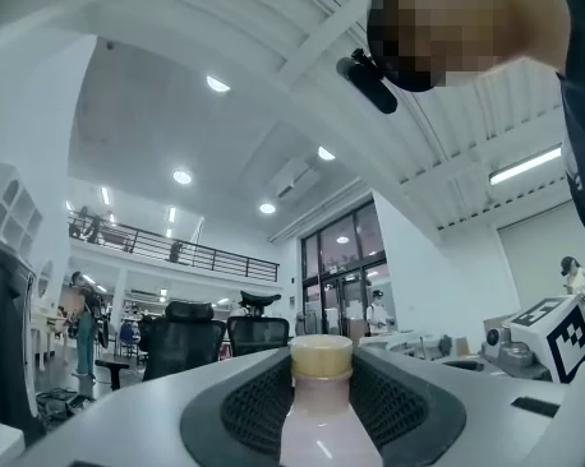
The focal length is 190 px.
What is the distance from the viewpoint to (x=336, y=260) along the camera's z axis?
6126mm

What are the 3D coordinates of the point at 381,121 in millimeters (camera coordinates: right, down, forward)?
(818, -1105, 1634)

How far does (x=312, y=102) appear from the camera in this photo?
139.7 cm

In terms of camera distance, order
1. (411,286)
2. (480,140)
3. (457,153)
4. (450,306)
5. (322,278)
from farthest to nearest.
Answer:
(322,278) > (411,286) > (450,306) > (457,153) > (480,140)

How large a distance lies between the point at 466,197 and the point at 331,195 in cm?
403.0

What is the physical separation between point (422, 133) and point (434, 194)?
1213 millimetres

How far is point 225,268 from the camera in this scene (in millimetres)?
6686

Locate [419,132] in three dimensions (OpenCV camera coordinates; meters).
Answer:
(1.269, -1.098, 1.650)

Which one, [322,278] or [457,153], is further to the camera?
[322,278]

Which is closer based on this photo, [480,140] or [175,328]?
[175,328]

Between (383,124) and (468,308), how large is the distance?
11.729 feet

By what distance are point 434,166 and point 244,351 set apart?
2902 millimetres

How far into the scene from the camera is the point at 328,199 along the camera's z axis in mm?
6185

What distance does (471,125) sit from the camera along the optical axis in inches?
52.31

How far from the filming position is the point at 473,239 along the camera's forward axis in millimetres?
2838

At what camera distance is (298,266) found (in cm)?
726.9

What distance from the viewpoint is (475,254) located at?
273.7cm

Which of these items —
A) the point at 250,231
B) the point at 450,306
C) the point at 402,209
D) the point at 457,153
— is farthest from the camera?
the point at 250,231

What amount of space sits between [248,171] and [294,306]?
15.932ft

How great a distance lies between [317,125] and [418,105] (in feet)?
3.22

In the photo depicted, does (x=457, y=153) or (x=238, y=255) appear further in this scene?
(x=238, y=255)

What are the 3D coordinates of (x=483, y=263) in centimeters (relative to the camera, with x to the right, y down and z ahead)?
(357.2, 46.4, 257.3)

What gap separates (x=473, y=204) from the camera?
8.362 ft
